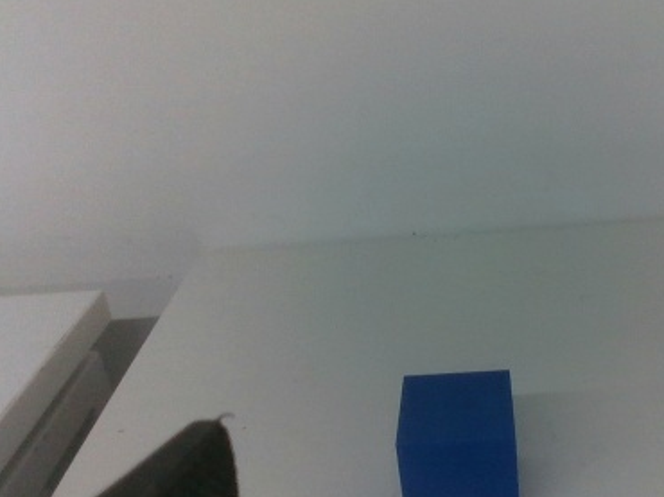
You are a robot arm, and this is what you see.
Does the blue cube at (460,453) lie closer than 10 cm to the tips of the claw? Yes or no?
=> no
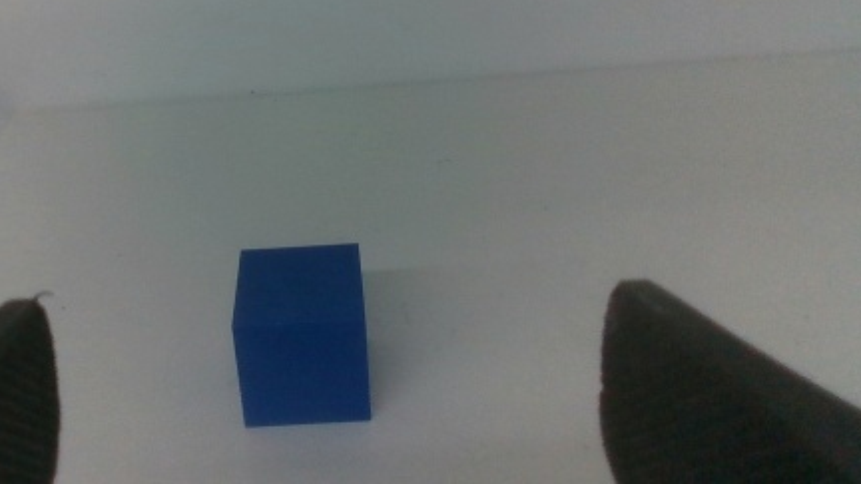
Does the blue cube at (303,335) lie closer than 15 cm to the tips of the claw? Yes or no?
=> no
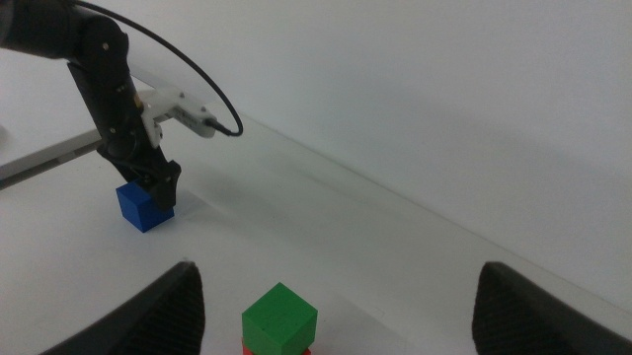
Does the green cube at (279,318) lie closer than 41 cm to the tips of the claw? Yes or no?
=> yes
